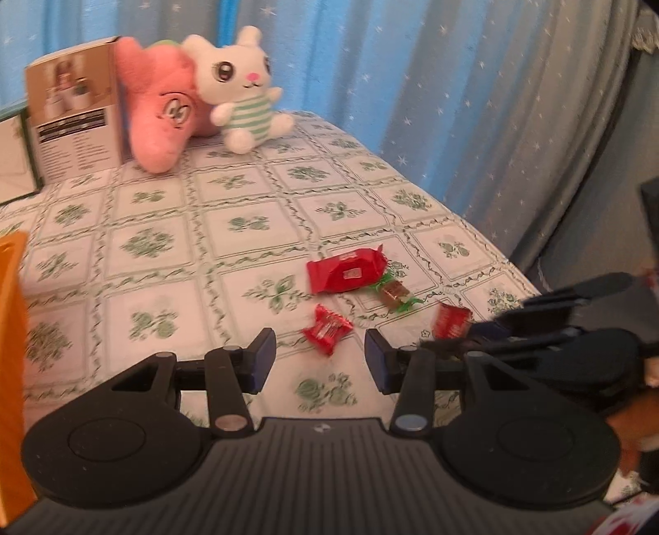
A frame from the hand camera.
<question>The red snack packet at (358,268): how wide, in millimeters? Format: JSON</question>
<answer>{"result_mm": 29}</answer>
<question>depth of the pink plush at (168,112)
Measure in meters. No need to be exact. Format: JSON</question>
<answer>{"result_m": 0.34}</answer>
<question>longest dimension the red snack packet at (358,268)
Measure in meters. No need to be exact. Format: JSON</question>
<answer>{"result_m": 0.07}</answer>
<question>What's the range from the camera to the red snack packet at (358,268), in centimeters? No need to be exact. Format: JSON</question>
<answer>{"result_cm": 24}</answer>
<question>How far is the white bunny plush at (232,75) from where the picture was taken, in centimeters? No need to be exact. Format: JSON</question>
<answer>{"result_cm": 33}</answer>
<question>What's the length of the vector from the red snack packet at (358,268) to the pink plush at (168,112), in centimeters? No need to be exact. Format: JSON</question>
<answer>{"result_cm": 33}</answer>
